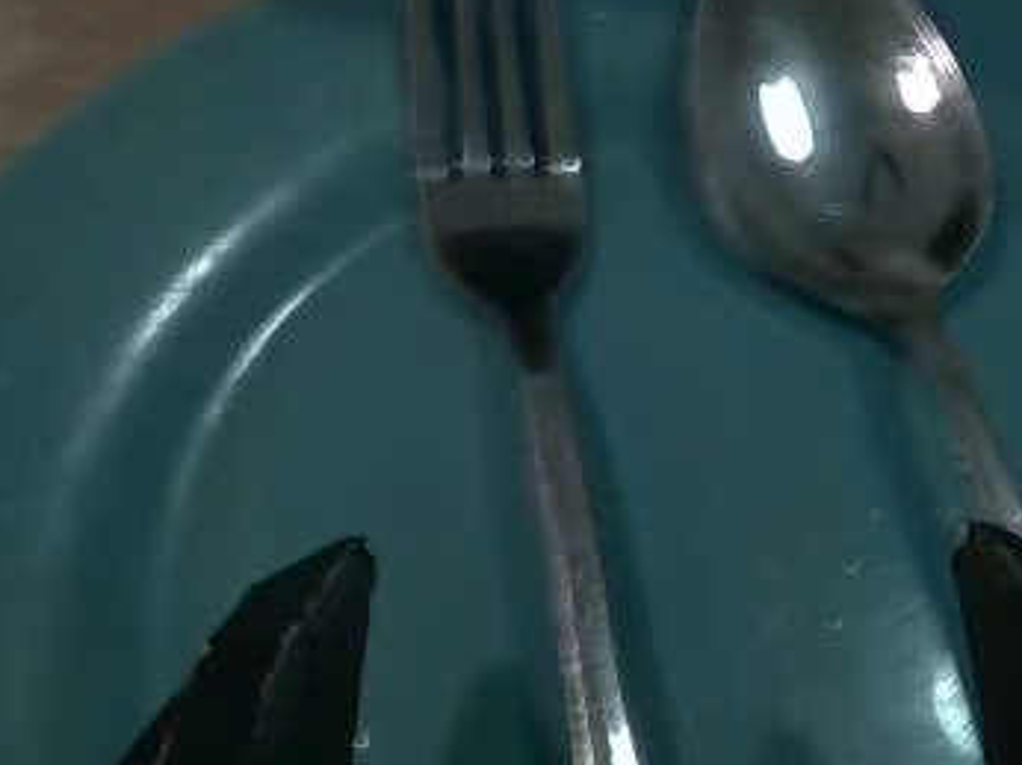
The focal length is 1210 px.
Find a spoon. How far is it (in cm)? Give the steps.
Position in the image: (843, 146)
Edge pixels: (731, 244), (990, 216)
Size in the image = sqrt((990 - 731)**2 + (244 - 216)**2) = 261 px
Real size ~ 3.5 cm
Depth = focal length * real size / size in the image = 1210 * 3.5 / 261 = 16.2 cm
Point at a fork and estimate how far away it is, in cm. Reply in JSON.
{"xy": [536, 352], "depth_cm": 15.2}
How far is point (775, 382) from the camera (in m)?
0.155
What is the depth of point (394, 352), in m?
0.154
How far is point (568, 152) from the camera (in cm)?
16.5
